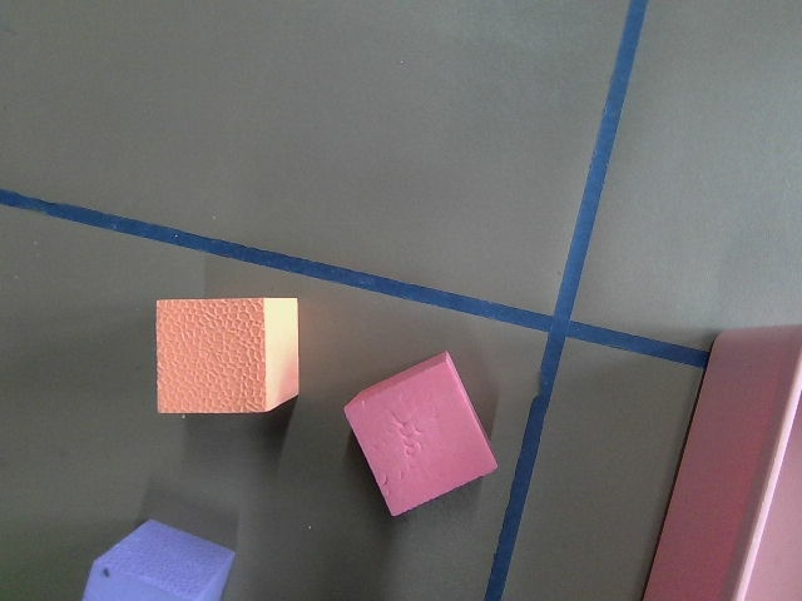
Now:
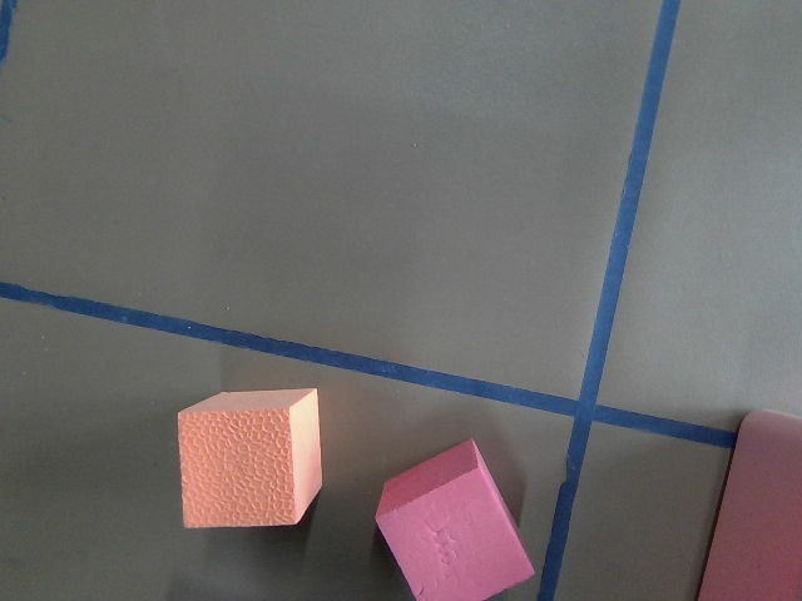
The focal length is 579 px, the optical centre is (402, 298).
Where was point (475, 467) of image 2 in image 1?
[442, 362]
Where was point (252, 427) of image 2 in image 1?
[227, 316]
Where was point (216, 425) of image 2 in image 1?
[192, 312]
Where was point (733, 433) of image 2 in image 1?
[706, 352]
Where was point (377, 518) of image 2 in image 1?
[346, 409]
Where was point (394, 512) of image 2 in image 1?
[361, 403]
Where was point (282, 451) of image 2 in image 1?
[255, 340]
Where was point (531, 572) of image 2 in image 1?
[494, 467]
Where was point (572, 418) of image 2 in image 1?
[545, 334]
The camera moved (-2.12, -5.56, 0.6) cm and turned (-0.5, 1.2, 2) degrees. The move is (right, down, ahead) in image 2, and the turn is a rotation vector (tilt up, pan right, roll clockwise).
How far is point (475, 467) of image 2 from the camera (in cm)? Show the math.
Match in image 1: (442, 362)
Lens distortion: small
Corrected for the turn = (442, 362) rotated by (0.5, -1.2, -2) degrees = (432, 356)
Parallax in y = 356 − 467 = -111 px
Pixels from centre = 356 − 298 = 58 px
Depth = (focal length × move down − pixels from centre × move ahead) / parallax = (579 × (-5.56) − 58 × 0.6) / (-111) = (-3219.24 − 34.8) / (-111) = -3254.04 / (-111) = 29.3 cm
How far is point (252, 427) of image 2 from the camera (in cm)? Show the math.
Match in image 1: (227, 316)
Lens distortion: small
Corrected for the turn = (227, 316) rotated by (0.5, -1.2, -2) degrees = (214, 317)
Parallax in y = 317 − 427 = -110 px
Pixels from centre = 317 − 298 = 19 px
Depth = (focal length × move down − pixels from centre × move ahead) / parallax = (579 × (-5.56) − 19 × 0.6) / (-110) = (-3219.24 − 11.4) / (-110) = -3230.64 / (-110) = 29.4 cm
